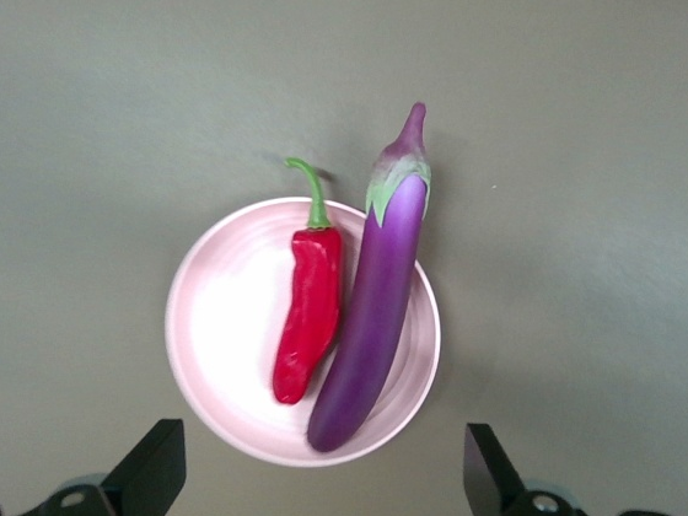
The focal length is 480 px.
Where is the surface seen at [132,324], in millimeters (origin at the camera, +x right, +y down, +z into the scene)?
(-169, 53, 381)

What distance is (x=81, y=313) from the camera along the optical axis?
38.4cm

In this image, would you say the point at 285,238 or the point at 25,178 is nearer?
the point at 285,238

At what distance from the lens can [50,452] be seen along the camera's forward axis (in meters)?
0.401

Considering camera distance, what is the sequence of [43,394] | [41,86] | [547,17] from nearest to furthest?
[547,17], [41,86], [43,394]

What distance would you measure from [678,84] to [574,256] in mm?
134

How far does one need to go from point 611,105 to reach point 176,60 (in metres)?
0.311

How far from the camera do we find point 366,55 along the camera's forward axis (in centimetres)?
33.9

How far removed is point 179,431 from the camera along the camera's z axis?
14.8cm

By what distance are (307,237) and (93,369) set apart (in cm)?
22.1

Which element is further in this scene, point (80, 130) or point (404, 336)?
point (80, 130)

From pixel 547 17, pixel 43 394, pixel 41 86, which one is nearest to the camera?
pixel 547 17

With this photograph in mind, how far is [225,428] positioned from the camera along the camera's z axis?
0.355m

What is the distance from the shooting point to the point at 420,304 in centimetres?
33.3

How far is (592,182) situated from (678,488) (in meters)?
0.241

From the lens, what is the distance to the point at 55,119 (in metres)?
0.368

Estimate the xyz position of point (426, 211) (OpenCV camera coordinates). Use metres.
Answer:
(0.060, -0.033, 0.347)

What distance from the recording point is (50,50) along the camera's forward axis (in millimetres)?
363

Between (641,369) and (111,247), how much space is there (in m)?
0.413

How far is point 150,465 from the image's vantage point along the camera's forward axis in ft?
0.410

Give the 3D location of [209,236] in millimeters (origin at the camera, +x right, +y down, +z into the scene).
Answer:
(-94, -15, 337)

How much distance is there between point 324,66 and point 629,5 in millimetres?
210

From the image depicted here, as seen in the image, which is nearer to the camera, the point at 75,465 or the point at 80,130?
the point at 80,130
